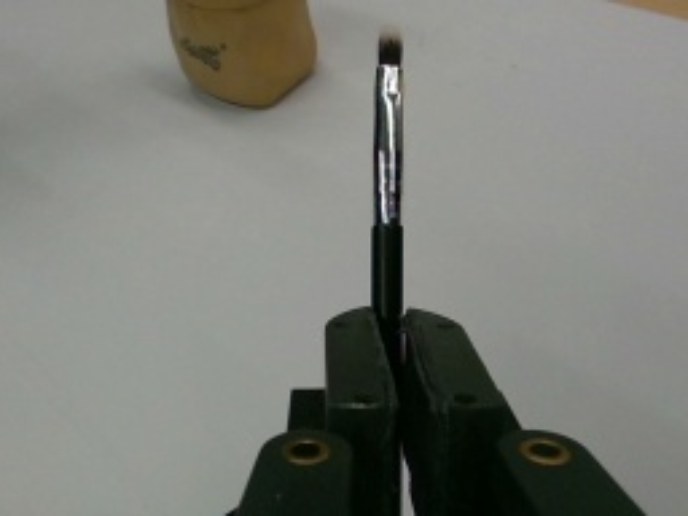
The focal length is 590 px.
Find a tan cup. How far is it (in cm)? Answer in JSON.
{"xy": [240, 38], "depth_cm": 30.4}
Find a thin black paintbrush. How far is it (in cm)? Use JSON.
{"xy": [382, 262], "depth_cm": 8.8}
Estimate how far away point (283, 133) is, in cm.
32.2
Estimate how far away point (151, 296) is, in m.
0.261
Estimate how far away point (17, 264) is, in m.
0.284
